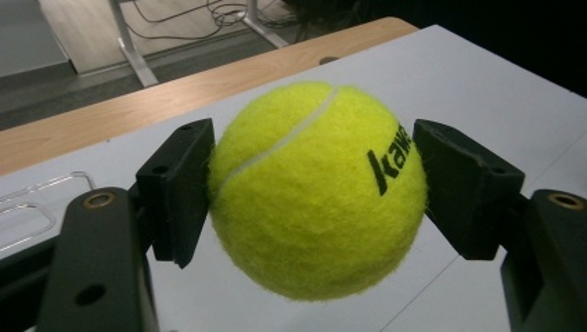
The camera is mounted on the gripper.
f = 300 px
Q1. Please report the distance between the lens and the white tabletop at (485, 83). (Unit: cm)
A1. Around 46.0 centimetres.

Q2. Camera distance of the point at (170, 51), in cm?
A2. 172.8 centimetres, roughly.

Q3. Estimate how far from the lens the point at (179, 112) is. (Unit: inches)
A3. Maybe 15.4 inches.

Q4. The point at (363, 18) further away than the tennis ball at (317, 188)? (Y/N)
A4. Y

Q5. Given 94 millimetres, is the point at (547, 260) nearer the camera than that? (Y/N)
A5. Y

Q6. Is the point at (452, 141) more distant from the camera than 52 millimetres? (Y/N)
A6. Y

